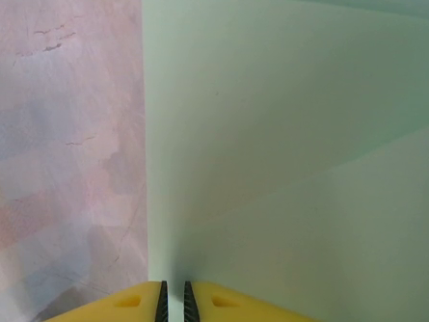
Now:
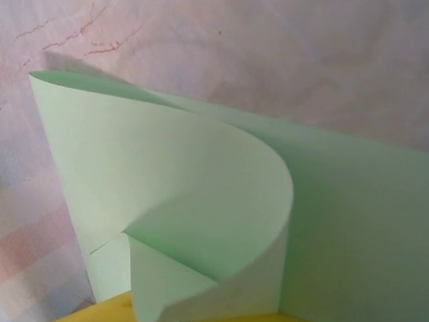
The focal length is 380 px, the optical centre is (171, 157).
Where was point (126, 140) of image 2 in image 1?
[303, 87]
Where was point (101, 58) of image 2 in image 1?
out of view
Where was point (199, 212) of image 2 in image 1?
[405, 205]
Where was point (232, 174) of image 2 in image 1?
out of view
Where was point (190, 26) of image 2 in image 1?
out of view
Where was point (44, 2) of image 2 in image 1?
out of view
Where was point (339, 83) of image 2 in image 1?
out of view
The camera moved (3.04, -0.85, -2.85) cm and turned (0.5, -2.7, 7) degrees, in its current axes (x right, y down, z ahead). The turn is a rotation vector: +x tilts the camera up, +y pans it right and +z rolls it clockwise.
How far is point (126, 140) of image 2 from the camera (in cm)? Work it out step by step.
Same point in image 1: (303, 87)
Lens distortion: small
With the camera's turn undone = (303, 87) rotated by (-0.5, 2.7, -7) degrees = (314, 72)
Shift in x = 314 − 126 = 188 px
Pixels from centre = 314 − 171 = 143 px
Depth = (focal length × move right − pixels from centre × move ahead) ÷ shift = (380 × 3.04 − 143 × (-2.85)) ÷ 188 = (1155.2 − (-407.55)) ÷ 188 = 1562.75 ÷ 188 = 8.3 cm
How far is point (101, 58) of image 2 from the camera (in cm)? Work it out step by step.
Same point in image 1: out of view, so can't triangulate
Depth by eye ≈ 7.8 cm
